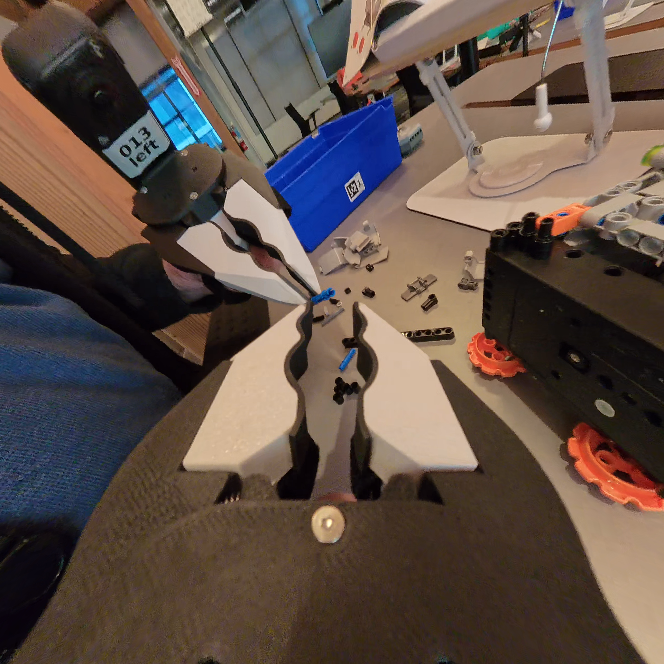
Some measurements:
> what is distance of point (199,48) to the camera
4817 mm
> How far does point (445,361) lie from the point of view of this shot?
219 mm
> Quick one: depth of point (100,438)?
189 mm
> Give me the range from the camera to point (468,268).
254 mm
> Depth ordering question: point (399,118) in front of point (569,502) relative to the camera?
no
